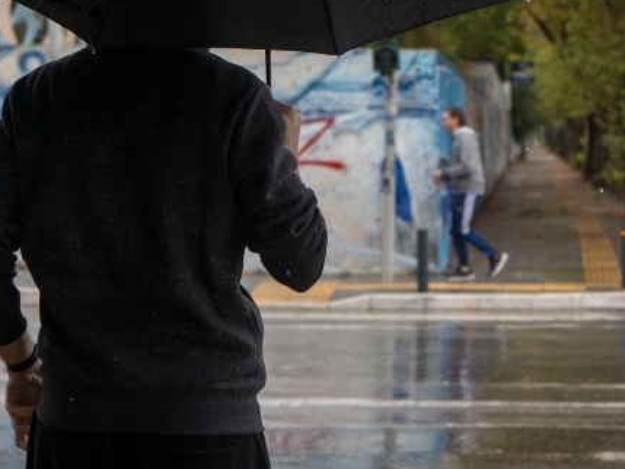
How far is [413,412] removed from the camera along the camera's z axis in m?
9.20

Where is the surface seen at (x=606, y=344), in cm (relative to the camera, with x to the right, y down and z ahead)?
(224, 84, 1256)

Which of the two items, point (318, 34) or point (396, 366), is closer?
point (318, 34)

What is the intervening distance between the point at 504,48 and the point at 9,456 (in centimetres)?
3839

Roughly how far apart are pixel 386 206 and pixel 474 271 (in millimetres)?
1581

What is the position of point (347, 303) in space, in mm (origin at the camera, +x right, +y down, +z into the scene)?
(331, 651, 15614)

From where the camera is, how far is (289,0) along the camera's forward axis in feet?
11.0

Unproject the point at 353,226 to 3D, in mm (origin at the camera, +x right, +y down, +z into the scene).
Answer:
(462, -91, 18693)

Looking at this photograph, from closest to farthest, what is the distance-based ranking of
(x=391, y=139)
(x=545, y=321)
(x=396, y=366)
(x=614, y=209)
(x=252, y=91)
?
(x=252, y=91) → (x=396, y=366) → (x=545, y=321) → (x=391, y=139) → (x=614, y=209)

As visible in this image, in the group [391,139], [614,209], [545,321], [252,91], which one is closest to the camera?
[252,91]

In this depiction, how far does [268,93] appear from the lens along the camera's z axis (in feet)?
10.3

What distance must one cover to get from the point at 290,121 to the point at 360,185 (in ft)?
50.5

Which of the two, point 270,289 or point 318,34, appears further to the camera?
point 270,289

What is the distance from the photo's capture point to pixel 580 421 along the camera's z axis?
8855 mm

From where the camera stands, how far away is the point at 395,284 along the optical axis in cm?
1689

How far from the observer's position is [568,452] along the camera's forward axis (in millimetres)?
7959

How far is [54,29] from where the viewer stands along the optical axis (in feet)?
64.2

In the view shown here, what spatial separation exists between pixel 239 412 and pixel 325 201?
15.8m

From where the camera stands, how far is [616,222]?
2761cm

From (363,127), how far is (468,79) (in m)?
11.4

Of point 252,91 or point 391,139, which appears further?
point 391,139

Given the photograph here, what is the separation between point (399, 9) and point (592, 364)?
8198 millimetres

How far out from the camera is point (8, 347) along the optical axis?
3.30 metres
